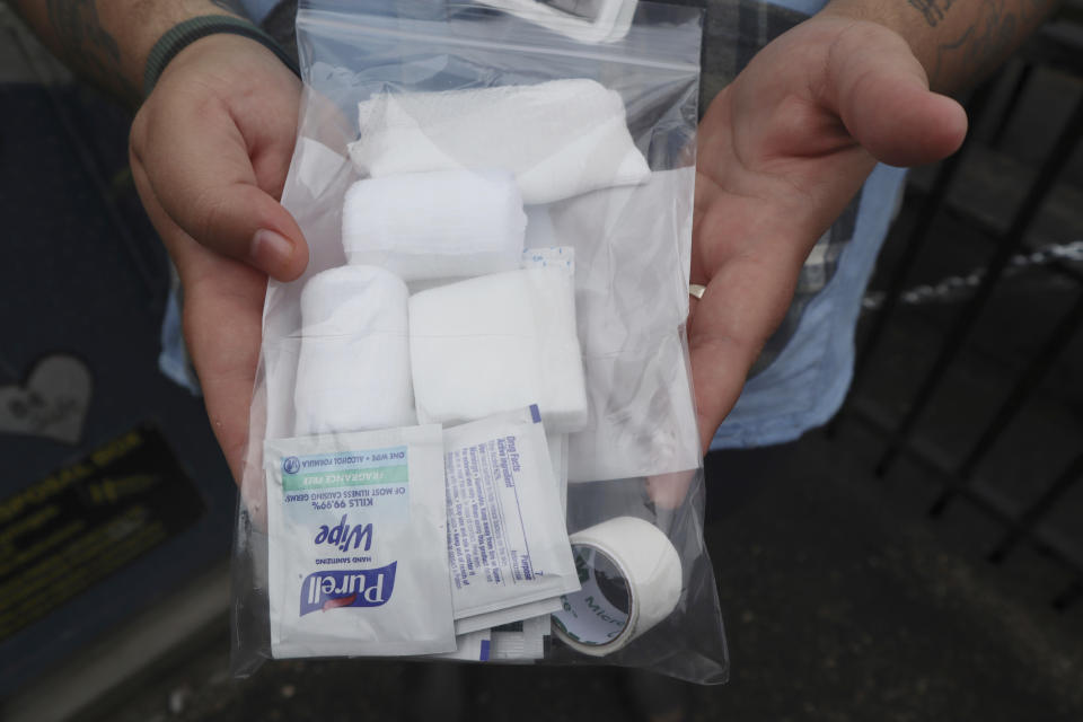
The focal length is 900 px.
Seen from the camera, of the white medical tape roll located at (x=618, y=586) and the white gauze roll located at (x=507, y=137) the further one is the white gauze roll.
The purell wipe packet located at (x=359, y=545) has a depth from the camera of 0.268 m.
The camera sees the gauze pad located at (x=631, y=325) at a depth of 0.312 m.
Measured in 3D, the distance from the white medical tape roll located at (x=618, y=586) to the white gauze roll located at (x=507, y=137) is 0.164 m.
